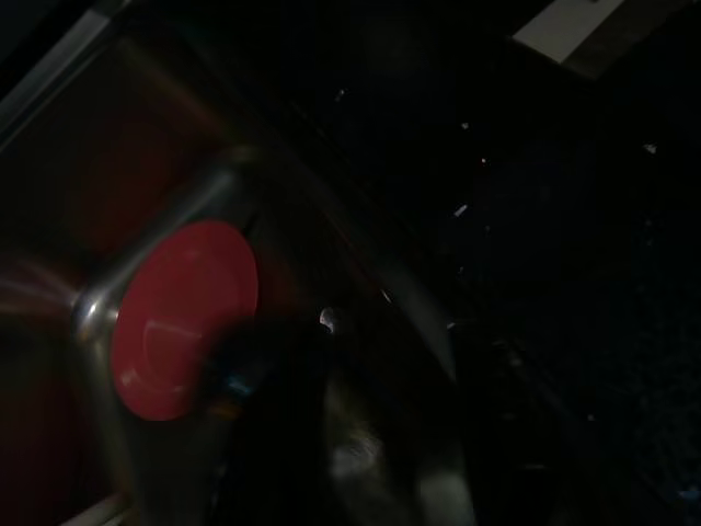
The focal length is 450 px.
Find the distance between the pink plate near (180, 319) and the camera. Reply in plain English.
Depth: 43.2 cm.

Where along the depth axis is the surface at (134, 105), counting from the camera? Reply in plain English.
41.2 cm or so.

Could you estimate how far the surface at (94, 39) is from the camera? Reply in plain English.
Roughly 37.2 cm from the viewpoint.

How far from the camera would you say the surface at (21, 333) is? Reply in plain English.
Roughly 45.9 cm.

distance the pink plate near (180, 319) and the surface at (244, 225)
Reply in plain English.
Around 11.1 cm.

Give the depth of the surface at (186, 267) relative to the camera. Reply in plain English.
The depth is 45.4 cm.

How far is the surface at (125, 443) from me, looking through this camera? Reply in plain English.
About 41.2 cm.

